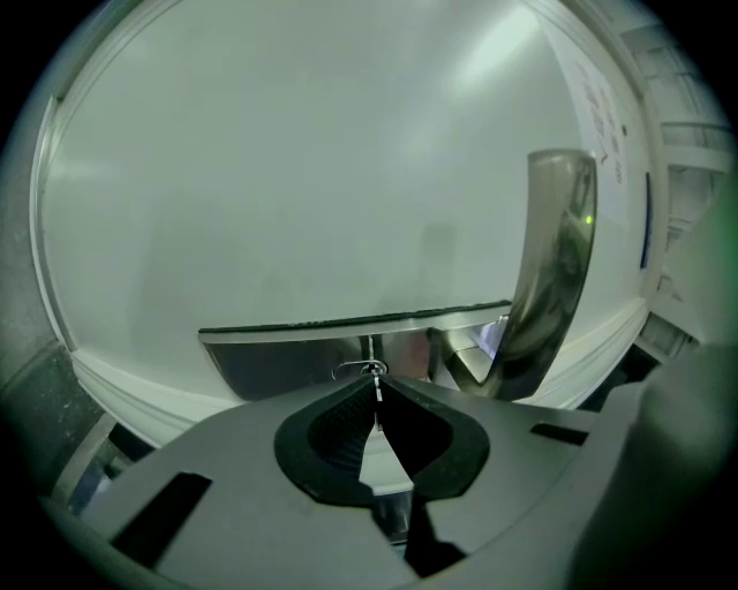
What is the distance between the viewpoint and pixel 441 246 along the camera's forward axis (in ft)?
0.308

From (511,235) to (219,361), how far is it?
0.750ft

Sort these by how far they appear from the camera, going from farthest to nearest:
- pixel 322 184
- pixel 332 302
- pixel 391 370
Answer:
pixel 391 370
pixel 332 302
pixel 322 184

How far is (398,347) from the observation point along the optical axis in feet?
0.384

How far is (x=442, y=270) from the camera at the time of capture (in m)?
0.098

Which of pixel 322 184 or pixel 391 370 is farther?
pixel 391 370

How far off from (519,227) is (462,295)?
6.4 centimetres

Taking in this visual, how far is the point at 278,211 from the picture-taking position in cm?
7.9

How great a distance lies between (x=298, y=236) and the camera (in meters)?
0.085

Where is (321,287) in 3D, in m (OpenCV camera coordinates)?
(-0.027, -0.004, 0.096)

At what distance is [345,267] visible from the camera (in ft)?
0.306

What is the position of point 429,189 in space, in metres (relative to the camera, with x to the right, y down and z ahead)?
(0.032, -0.056, 0.082)

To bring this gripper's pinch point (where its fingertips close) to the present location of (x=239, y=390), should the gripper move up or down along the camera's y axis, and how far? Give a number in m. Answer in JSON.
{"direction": "down", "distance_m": 0.036}

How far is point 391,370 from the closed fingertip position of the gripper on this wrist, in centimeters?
1.6

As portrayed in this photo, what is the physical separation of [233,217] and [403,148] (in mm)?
98

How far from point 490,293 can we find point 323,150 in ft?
0.438

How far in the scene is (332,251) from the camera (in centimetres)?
9.0

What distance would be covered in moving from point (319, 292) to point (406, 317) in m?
0.055

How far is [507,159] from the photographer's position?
3.02 inches

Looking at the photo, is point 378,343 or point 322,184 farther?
point 378,343

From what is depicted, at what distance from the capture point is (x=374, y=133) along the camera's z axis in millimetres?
70

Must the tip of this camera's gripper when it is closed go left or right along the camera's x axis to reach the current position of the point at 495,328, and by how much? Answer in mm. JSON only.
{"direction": "right", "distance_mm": 90}

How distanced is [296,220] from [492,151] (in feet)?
0.405

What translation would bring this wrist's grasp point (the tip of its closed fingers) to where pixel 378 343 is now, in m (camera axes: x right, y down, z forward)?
(-0.002, -0.021, 0.001)

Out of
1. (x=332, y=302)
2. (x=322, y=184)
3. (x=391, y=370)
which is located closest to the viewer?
(x=322, y=184)

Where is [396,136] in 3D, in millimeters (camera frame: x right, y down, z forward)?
(14, -82, 71)
